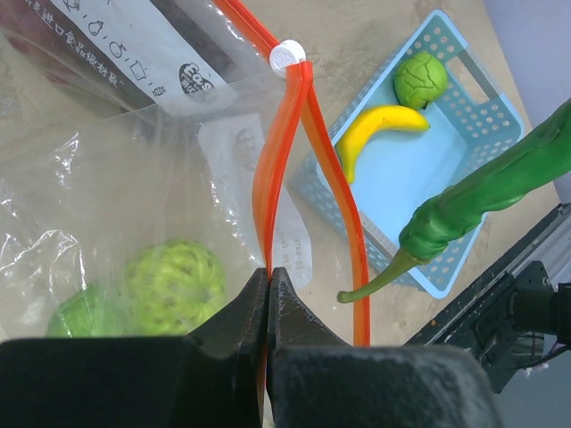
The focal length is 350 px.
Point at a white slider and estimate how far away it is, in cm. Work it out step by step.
Location: (286, 55)
Opposite edges: (272, 69), (299, 45)
Size in the image = sqrt((299 - 272)^2 + (69 - 45)^2) = 36 px
Physical size ≈ 1.7 cm
Distance = focal length * physical size / size in the image = 350 * 1.7 / 36 = 16.5 cm
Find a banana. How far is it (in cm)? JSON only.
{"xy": [370, 130], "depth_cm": 41.5}
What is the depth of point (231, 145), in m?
0.223
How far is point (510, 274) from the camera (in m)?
0.552
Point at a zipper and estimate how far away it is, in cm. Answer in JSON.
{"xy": [264, 179], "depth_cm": 14.5}
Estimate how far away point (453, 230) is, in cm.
14.8
